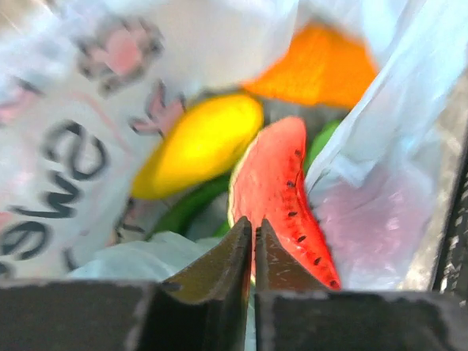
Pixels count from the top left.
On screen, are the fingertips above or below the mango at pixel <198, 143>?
Below
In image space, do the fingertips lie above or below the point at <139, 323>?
Above
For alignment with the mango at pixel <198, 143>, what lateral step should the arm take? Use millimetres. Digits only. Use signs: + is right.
-45
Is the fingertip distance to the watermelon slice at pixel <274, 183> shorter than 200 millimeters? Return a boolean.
True
